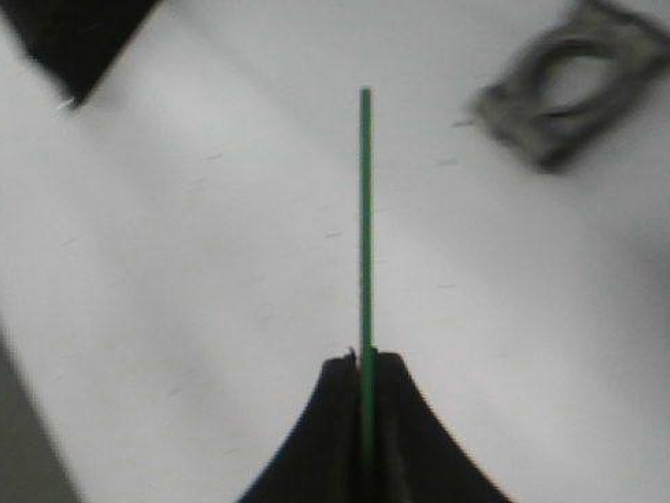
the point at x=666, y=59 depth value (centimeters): 20.8
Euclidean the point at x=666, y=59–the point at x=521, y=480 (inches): 5.4
